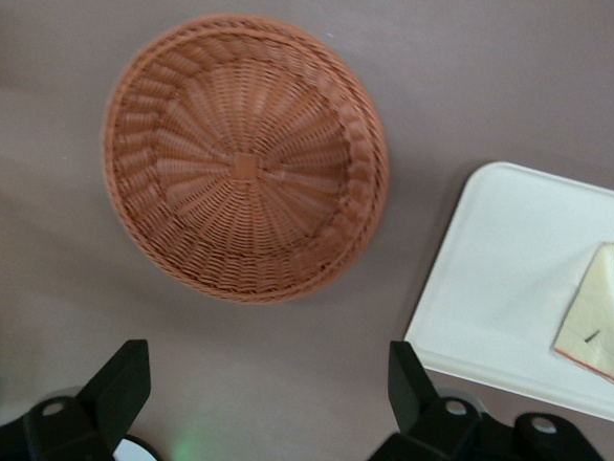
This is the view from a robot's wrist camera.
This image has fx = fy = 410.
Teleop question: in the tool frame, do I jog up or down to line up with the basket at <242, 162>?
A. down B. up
B
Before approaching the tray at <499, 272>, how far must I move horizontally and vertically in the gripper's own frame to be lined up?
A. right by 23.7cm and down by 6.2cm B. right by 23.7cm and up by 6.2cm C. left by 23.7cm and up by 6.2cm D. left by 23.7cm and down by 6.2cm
A
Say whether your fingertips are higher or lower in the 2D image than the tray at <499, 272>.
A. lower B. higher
A
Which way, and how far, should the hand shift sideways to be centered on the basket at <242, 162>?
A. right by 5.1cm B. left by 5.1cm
B
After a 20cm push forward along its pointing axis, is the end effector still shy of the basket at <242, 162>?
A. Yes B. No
A
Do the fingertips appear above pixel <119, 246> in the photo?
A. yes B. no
B
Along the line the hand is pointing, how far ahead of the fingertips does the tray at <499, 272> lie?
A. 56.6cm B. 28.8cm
B
